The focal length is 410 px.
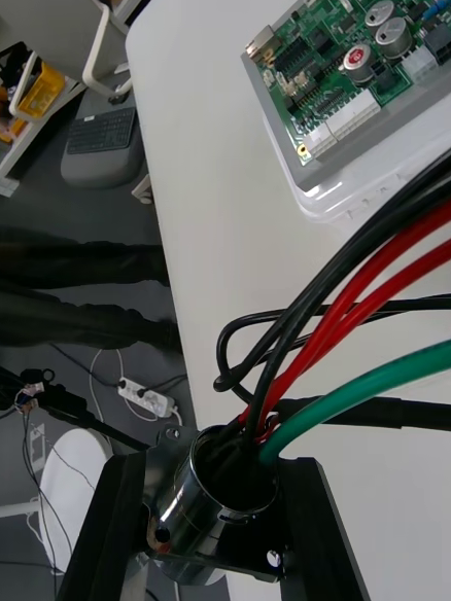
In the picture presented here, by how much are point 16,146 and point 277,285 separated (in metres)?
2.846

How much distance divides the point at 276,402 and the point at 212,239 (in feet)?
1.506

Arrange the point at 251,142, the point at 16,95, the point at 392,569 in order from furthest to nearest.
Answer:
the point at 16,95 → the point at 251,142 → the point at 392,569

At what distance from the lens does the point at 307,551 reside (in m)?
0.074

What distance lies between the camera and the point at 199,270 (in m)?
0.539

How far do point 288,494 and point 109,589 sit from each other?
0.038 m

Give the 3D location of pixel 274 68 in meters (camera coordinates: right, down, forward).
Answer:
(0.039, -0.184, 0.312)

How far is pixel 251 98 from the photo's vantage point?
0.548 metres

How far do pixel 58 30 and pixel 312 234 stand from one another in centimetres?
112.5

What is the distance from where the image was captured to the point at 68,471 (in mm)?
1517

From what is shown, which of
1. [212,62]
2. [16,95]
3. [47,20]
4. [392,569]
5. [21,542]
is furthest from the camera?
[16,95]

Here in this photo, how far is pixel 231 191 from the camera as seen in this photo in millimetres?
535

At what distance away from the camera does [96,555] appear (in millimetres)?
72

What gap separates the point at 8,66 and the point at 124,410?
2.258 metres

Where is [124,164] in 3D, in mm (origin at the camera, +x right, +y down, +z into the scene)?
(-301, -406, 1185)

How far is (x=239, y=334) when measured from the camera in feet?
1.545

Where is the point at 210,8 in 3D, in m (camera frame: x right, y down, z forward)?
(-0.025, -0.497, 0.664)

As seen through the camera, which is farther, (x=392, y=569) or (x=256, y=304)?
(x=256, y=304)

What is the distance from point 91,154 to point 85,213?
3.326ft

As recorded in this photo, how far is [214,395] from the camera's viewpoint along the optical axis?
476 mm

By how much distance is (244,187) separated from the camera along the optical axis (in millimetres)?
519

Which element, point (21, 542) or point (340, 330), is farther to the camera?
point (21, 542)
